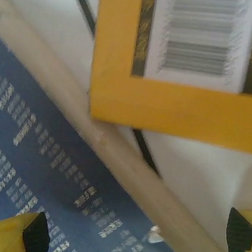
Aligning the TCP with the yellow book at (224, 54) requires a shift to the right.
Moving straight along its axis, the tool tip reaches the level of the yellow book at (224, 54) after 0.5 in.
